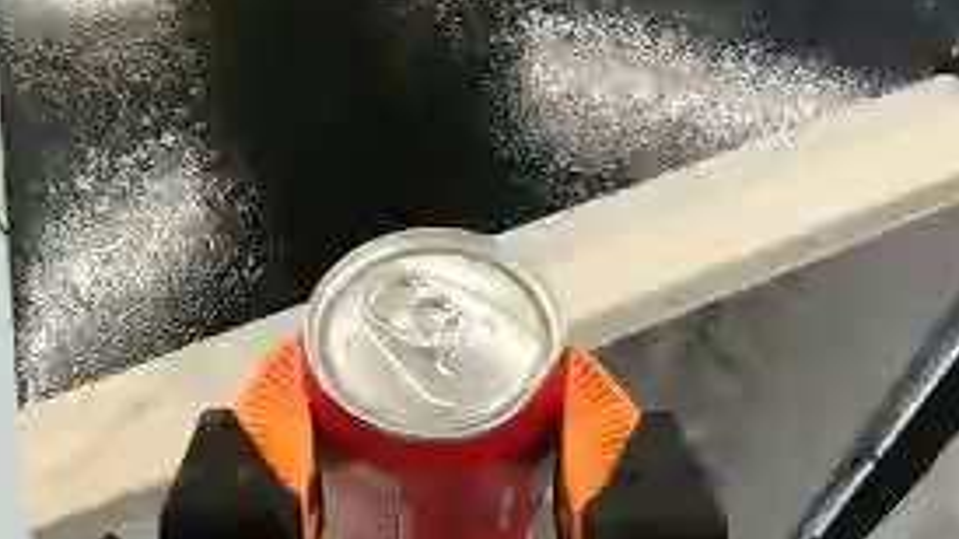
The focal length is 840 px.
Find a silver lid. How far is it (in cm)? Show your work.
Location: (432, 330)
Edges: (306, 334), (558, 334)
Size in the image = 558 − 306 = 252 px
Actual size ≈ 5.2 cm
Depth = focal length × actual size / size in the image = 840 × 5.2 / 252 = 17.3 cm
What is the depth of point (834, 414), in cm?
59.8
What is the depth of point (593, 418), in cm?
16.3
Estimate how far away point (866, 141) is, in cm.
35.1
